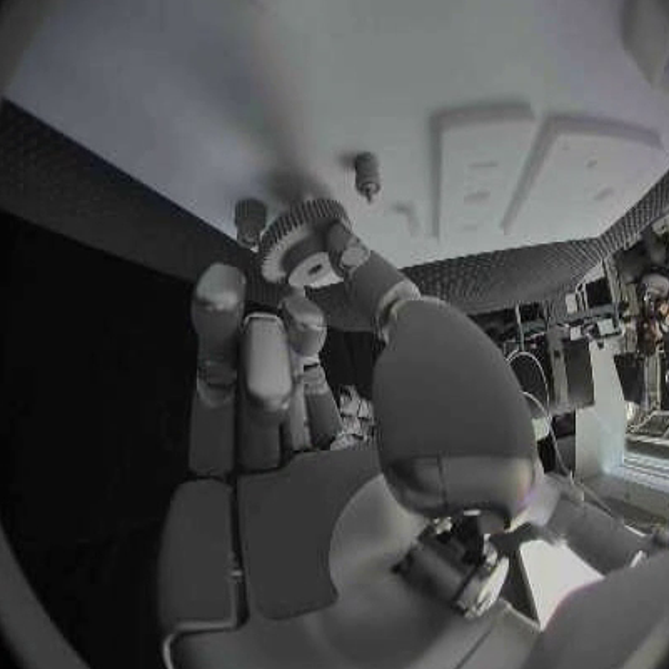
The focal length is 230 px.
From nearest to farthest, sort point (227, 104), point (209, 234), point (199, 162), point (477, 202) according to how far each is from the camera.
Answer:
point (227, 104), point (199, 162), point (477, 202), point (209, 234)

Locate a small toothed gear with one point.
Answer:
(302,242)

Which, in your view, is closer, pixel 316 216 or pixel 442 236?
pixel 316 216

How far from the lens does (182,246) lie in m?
0.178

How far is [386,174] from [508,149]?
7.3 centimetres

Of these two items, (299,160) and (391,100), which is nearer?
(391,100)

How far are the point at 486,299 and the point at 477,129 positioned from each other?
43.8 centimetres

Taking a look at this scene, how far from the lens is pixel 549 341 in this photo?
81.2cm

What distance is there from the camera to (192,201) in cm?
12.4

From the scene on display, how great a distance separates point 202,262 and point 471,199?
25.2cm

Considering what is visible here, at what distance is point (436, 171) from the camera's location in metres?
0.110

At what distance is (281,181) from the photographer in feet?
0.395

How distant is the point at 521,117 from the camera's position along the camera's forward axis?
63 mm

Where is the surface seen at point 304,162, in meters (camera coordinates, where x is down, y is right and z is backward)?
(-0.076, -0.018, -0.109)

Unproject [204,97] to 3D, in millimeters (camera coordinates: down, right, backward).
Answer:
(-79, -58, -65)

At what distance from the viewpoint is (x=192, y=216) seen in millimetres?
143

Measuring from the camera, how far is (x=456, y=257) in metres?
0.233

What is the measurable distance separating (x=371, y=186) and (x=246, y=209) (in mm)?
82
